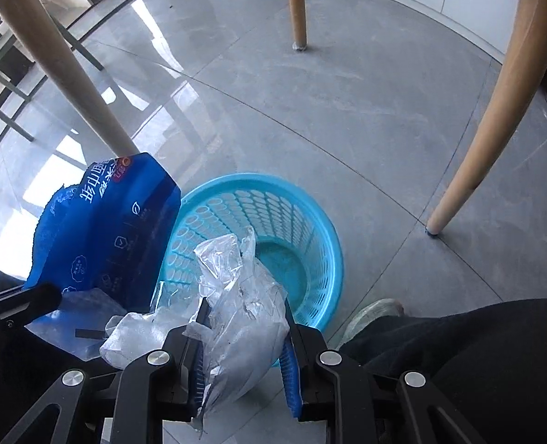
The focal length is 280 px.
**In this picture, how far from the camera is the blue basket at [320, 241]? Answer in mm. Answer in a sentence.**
The estimated depth of the blue basket at [320, 241] from the camera is 388 mm.

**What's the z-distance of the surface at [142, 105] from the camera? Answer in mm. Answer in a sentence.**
The distance between the camera and the surface at [142, 105] comes out to 827 mm.

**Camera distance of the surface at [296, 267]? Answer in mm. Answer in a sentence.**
As far as I can tell, the surface at [296, 267] is 564 mm from the camera.

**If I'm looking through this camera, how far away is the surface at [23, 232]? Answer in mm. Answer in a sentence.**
The surface at [23, 232] appears at a camera distance of 780 mm.

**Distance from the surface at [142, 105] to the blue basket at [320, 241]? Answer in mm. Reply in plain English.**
Straight-line distance, the blue basket at [320, 241] to the surface at [142, 105]: 784 mm.

